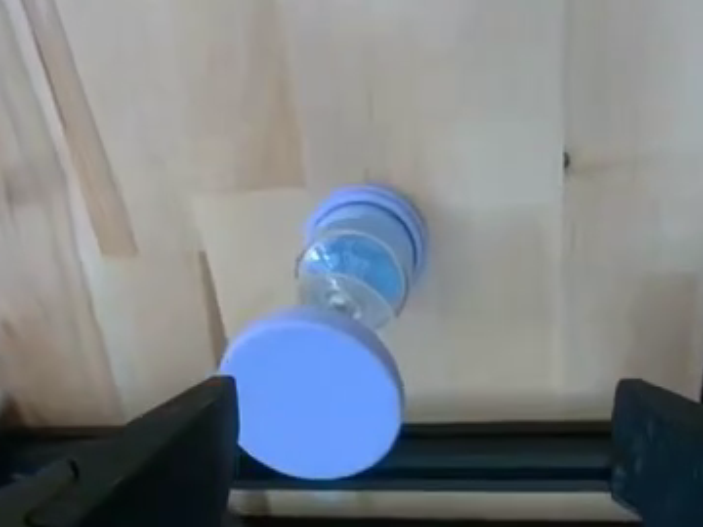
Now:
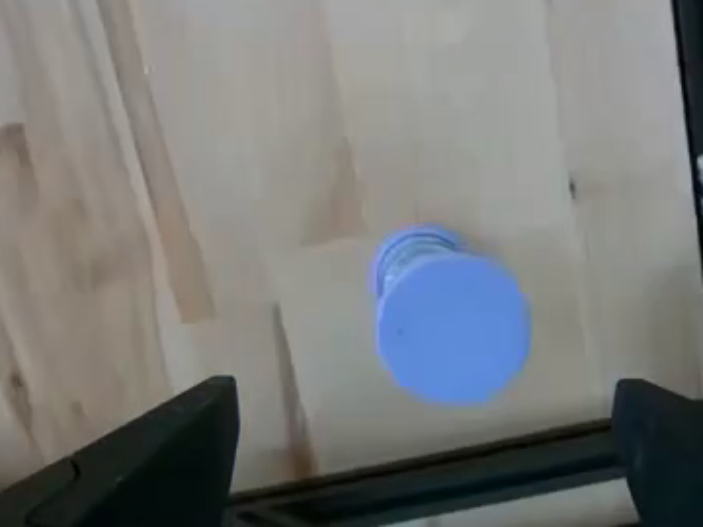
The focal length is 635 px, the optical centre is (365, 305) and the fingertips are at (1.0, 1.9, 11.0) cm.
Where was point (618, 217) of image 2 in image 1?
[621, 203]
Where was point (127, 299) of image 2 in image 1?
[45, 224]
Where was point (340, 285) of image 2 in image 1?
[274, 238]
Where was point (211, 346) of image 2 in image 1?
[135, 286]
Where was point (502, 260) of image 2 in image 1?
[467, 240]
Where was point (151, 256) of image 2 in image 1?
[65, 179]
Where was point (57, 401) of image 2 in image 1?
out of view
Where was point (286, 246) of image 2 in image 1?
[213, 189]
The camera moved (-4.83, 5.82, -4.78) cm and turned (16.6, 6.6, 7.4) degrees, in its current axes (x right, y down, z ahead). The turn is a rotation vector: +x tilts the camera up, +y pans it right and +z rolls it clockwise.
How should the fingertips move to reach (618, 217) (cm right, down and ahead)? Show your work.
Match in image 1: (621, 203)
Lens distortion: small
With the camera's turn undone = (621, 203) rotated by (-16.6, -6.6, -7.4) degrees = (534, 362)
Disparity in y = 362 - 217 = 145 px
Pixels from centre = 362 - 305 = 57 px
Depth = (focal length * move down - pixels from centre * move ahead) / disparity = (635 * 5.82 - 57 * (-4.78)) / 145 = (3695.7 - (-272.46)) / 145 = 3968.16 / 145 = 27.4 cm
Right of the camera = (x - centre x) * depth / focal length = (618 - 365) * 27.4 / 635 = 10.9 cm
Down from the camera = (y - centre y) * depth / focal length = (217 - 305) * 27.4 / 635 = -3.8 cm
From the fingertips = (right, down, depth) - fingertips = (10.9, -3.8, 27.4) - (1.0, 1.9, 11.0) = (9.9, -5.7, 16.4) cm
Would the fingertips close on that exact spot? no
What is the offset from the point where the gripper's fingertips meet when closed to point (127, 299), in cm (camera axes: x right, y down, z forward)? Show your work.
Match in image 1: (45, 224)
Lens distortion: small
With the camera's turn undone = (45, 224) rotated by (-16.6, -6.6, -7.4) degrees = (-55, 461)
Disparity in x = -55 - 127 = -182 px
Pixels from centre = -55 - 365 = -420 px
Depth = (focal length * move right - pixels from centre * move ahead) / disparity = (635 * (-4.83) - (-420) * (-4.78)) / (-182) = (-3067.05 - 2007.6) / (-182) = -5074.65 / (-182) = 27.9 cm
Right of the camera = (x - centre x) * depth / focal length = (127 - 365) * 27.9 / 635 = -10.5 cm
Down from the camera = (y - centre y) * depth / focal length = (299 - 305) * 27.9 / 635 = -0.3 cm
From the fingertips = (right, down, depth) - fingertips = (-10.5, -0.3, 27.9) - (1.0, 1.9, 11.0) = (-11.5, -2.2, 16.9) cm
Would the fingertips close on that exact spot? no
